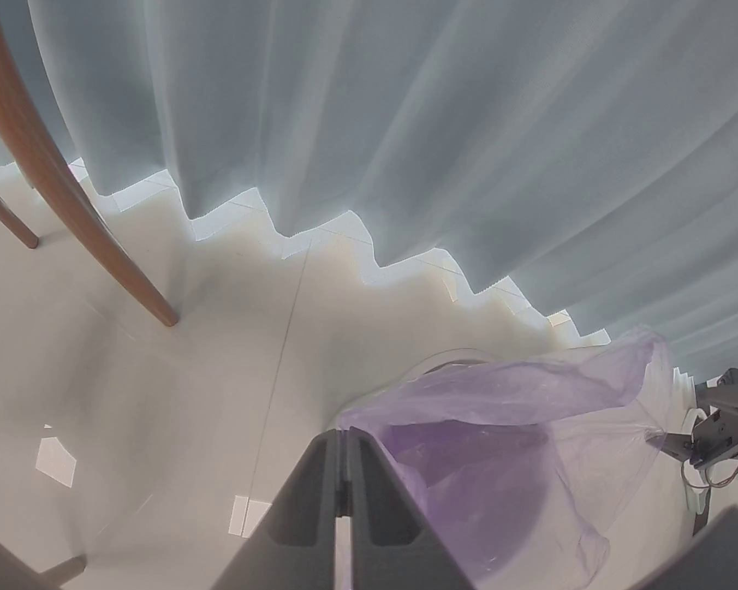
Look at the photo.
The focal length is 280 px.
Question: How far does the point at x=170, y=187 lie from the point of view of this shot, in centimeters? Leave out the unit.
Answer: 46.0

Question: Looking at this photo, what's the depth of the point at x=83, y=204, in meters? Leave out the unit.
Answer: 0.136

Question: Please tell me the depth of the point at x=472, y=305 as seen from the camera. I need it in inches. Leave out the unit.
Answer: 24.0

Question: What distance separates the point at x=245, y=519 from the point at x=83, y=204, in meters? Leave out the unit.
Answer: 0.428

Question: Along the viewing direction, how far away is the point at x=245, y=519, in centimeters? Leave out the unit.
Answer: 31.2

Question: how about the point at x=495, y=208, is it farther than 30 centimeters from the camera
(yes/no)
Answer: Yes.

